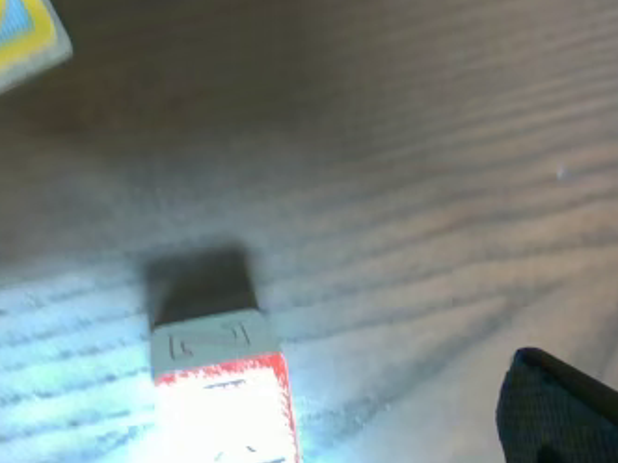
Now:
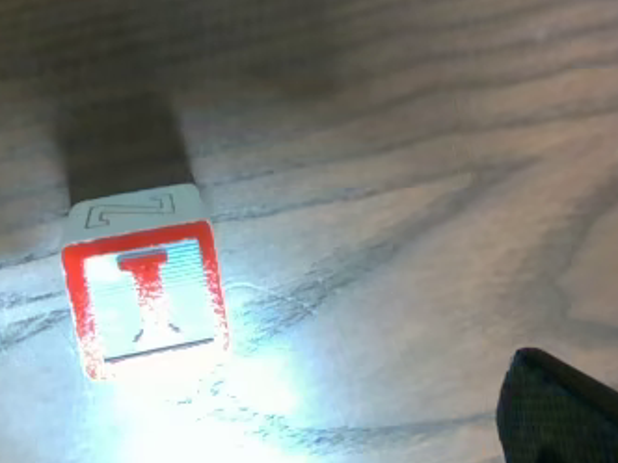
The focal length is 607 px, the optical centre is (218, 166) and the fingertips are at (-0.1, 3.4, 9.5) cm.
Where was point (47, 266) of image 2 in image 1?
[126, 386]
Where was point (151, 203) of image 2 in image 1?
[225, 332]
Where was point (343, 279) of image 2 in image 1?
[391, 395]
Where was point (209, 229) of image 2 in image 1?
[282, 360]
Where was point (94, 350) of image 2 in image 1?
out of view
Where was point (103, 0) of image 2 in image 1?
[182, 152]
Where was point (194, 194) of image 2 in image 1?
[262, 323]
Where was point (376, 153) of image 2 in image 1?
[419, 279]
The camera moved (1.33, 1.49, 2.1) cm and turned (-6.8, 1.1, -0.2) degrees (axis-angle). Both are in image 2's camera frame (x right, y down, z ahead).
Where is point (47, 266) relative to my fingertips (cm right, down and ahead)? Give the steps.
In image 1: (126, 386)
Lens distortion: small
With the camera's turn undone = (126, 386) rotated by (6.8, -1.1, 0.2) degrees = (117, 308)
Shift in x = 117 - 47 = 70 px
Pixels from centre = 117 - 218 = -101 px
Depth = (focal length * move right - pixels from centre * move ahead) / shift = (607 * 1.33 - (-101) * 2.1) / 70 = (807.31 - (-212.1)) / 70 = 1019.41 / 70 = 14.6 cm
Right of the camera = (x - centre x) * depth / focal length = (47 - 218) * 14.6 / 607 = -4.1 cm
Down from the camera = (y - centre y) * depth / focal length = (266 - 166) * 14.6 / 607 = 2.4 cm
Offset = (right, down, depth) - fingertips = (-4.1, 2.4, 14.6) - (-0.1, 3.4, 9.5) = (-4.0, -1.0, 5.1) cm
Between the fingers? no
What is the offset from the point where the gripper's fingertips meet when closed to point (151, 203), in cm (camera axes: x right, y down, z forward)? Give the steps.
In image 1: (225, 332)
Lens distortion: small
With the camera's turn undone = (225, 332) rotated by (6.8, -1.1, 0.2) degrees = (213, 257)
Shift in x = 213 - 151 = 62 px
Pixels from centre = 213 - 218 = -5 px
Depth = (focal length * move right - pixels from centre * move ahead) / shift = (607 * 1.33 - (-5) * 2.1) / 62 = (807.31 - (-10.5)) / 62 = 817.81 / 62 = 13.2 cm
Right of the camera = (x - centre x) * depth / focal length = (151 - 218) * 13.2 / 607 = -1.5 cm
Down from the camera = (y - centre y) * depth / focal length = (203 - 166) * 13.2 / 607 = 0.8 cm
Offset = (right, down, depth) - fingertips = (-1.5, 0.8, 13.2) - (-0.1, 3.4, 9.5) = (-1.4, -2.6, 3.7) cm
Between the fingers? no
